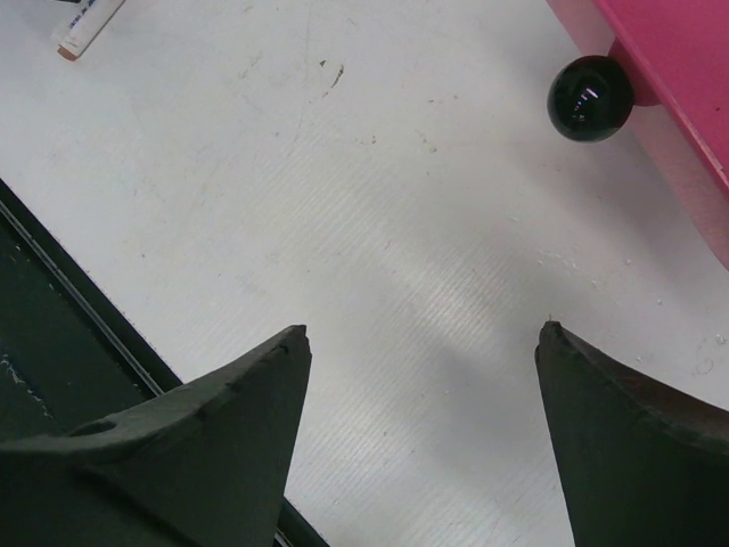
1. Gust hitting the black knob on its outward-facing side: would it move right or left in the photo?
Left.
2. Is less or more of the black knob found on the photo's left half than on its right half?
Less.
